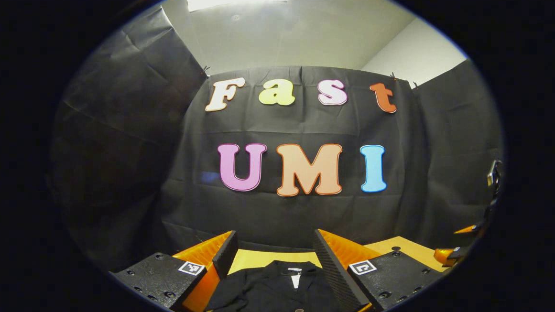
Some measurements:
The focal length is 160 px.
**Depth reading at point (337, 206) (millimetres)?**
681 millimeters

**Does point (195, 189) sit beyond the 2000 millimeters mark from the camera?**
no

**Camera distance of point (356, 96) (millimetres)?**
760 millimeters

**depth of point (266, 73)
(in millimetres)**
923 millimeters

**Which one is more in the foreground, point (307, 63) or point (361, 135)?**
point (361, 135)

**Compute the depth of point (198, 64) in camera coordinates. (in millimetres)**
784 millimeters

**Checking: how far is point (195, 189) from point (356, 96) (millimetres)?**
1189 millimeters

